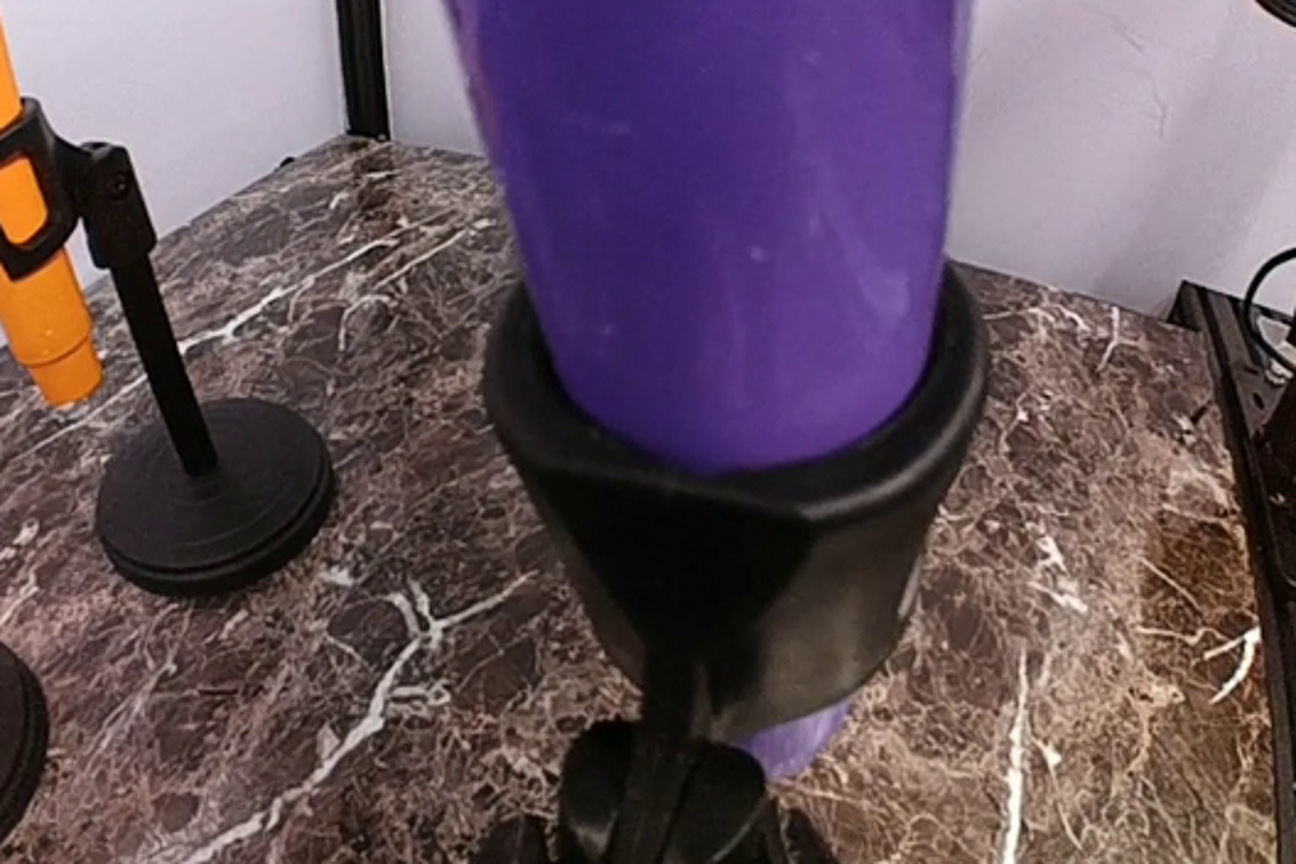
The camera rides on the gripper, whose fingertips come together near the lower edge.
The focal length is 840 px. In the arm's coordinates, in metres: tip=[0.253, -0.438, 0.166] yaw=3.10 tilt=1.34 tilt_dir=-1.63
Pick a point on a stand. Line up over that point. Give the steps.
Stand: pixel (214, 497)
Spot straight below the gripper: (652, 849)
Gap right in the picture ≈ -0.172 m
Gap up in the picture ≈ 0.191 m
Picture right, in the arm's axes = (cos(yaw), sin(yaw)) = (cos(3.10), sin(3.10)) = (-0.999, 0.042)
Picture up, in the arm's axes = (-sin(yaw), cos(yaw)) = (-0.042, -0.999)
Move = gap right × picture right + gap up × picture up = -0.172 × (-0.999, 0.042) + 0.191 × (-0.042, -0.999) = (0.164, -0.198) m
New position = tip + move = (0.253, -0.438) + (0.164, -0.198) = (0.417, -0.636) m
Length of the move = √(0.164² + (-0.198)²) = 0.257 m
Lined up before moving (within 0.02 m)? 0.257 ≥ 0.02, so no
